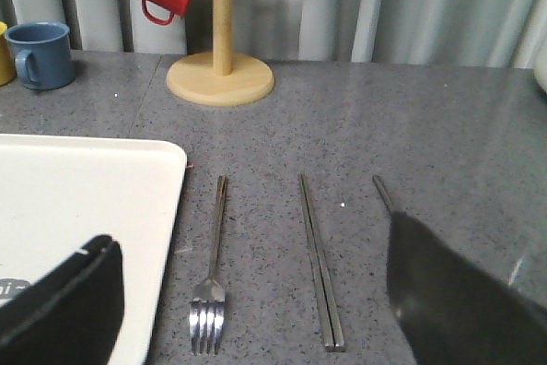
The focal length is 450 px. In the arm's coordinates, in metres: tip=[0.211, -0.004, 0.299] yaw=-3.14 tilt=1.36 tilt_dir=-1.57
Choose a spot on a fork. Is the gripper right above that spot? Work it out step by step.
Fork: at (206, 313)
Where the gripper would land: below the image
Gap right in the image ~ -0.036 m
Gap up in the image ~ 0.126 m
Image right, in the arm's axes = (cos(yaw), sin(yaw)) = (cos(-3.14), sin(-3.14)) = (-1.000, -0.002)
Image up, in the arm's axes = (-sin(yaw), cos(yaw)) = (0.002, -1.000)
Move = gap right * image right + gap up * image up = -0.036 * (-1.000, -0.002) + 0.126 * (0.002, -1.000) = (0.036, -0.126) m
Target = tip + move = (0.211, -0.004) + (0.036, -0.126) = (0.247, -0.130) m
Distance to move = sqrt(0.036**2 + (-0.126)**2) = 0.131 m
Lined up (within 0.02 m)? 0.131 >= 0.02, so no
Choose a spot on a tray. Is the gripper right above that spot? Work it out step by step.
Tray: at (36, 195)
Where the gripper would land: below the image
Gap right in the image ~ -0.201 m
Gap up in the image ~ 0.243 m
Image right, in the arm's axes = (cos(yaw), sin(yaw)) = (cos(-3.14), sin(-3.14)) = (-1.000, -0.002)
Image up, in the arm's axes = (-sin(yaw), cos(yaw)) = (0.002, -1.000)
Move = gap right * image right + gap up * image up = -0.201 * (-1.000, -0.002) + 0.243 * (0.002, -1.000) = (0.201, -0.243) m
Target = tip + move = (0.211, -0.004) + (0.201, -0.243) = (0.412, -0.247) m
Distance to move = sqrt(0.201**2 + (-0.243)**2) = 0.315 m
Lined up (within 0.02 m)? 0.315 >= 0.02, so no
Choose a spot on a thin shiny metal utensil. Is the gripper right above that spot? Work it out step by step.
Thin shiny metal utensil: at (332, 338)
Where the gripper would land: below the image
Gap right in the image ~ 0.051 m
Gap up in the image ~ 0.110 m
Image right, in the arm's axes = (cos(yaw), sin(yaw)) = (cos(-3.14), sin(-3.14)) = (-1.000, -0.002)
Image up, in the arm's axes = (-sin(yaw), cos(yaw)) = (0.002, -1.000)
Move = gap right * image right + gap up * image up = 0.051 * (-1.000, -0.002) + 0.110 * (0.002, -1.000) = (-0.051, -0.110) m
Target = tip + move = (0.211, -0.004) + (-0.051, -0.110) = (0.160, -0.114) m
Distance to move = sqrt((-0.051)**2 + (-0.110)**2) = 0.121 m
Lined up (within 0.02 m)? 0.121 >= 0.02, so no
